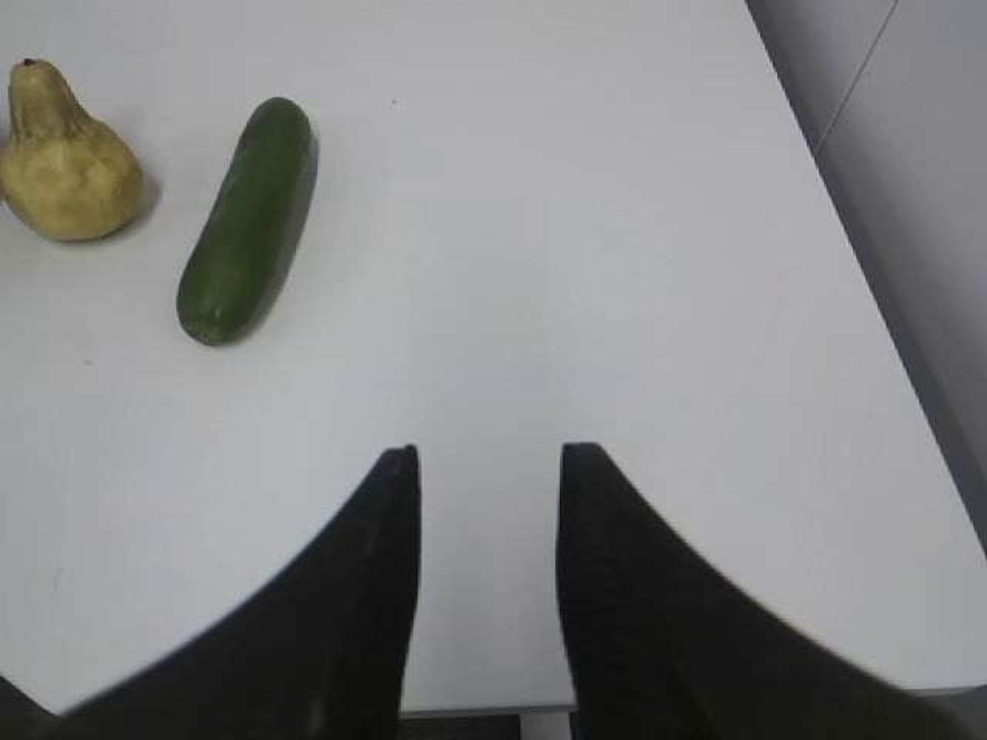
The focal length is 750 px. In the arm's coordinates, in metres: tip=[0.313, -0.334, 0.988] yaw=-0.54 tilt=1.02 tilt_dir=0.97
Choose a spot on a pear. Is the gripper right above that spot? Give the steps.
Pear: pixel (64, 162)
Going straight down, the gripper lands at: (432, 713)
Offset right in the image ~ -0.194 m
Offset up in the image ~ 0.248 m
Image right, in the arm's axes = (cos(yaw), sin(yaw)) = (cos(-0.54), sin(-0.54)) = (0.858, -0.514)
Image up, in the arm's axes = (-sin(yaw), cos(yaw)) = (0.514, 0.858)
Move = offset right * image right + offset up * image up = -0.194 * (0.858, -0.514) + 0.248 * (0.514, 0.858) = (-0.039, 0.312) m
New position = tip + move = (0.313, -0.334) + (-0.039, 0.312) = (0.274, -0.022) m
Distance to move = sqrt((-0.039)**2 + 0.312**2) = 0.314 m
Lined up (within 0.02 m)? 0.314 >= 0.02, so no
